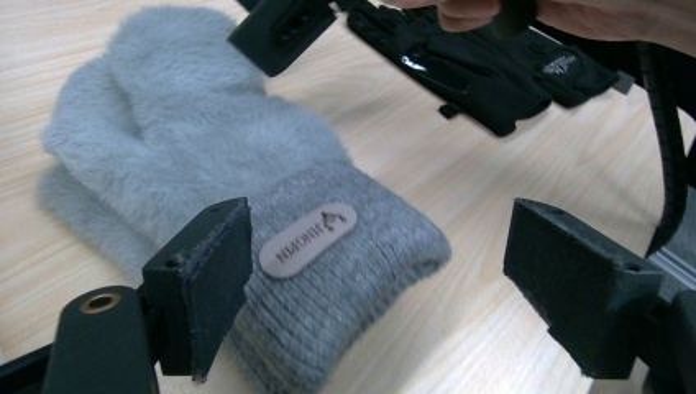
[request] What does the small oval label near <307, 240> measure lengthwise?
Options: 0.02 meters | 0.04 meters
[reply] 0.04 meters
